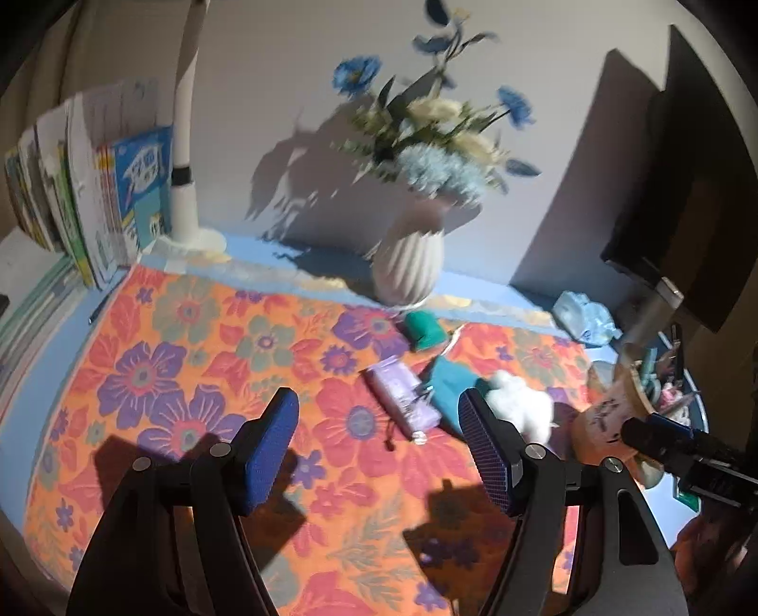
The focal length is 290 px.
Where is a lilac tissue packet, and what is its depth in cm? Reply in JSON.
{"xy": [393, 381], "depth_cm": 28.1}
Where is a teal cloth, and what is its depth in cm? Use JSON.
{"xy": [451, 379], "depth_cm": 31.2}
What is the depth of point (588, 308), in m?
0.430
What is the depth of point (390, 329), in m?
0.366
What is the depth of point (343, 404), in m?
0.274
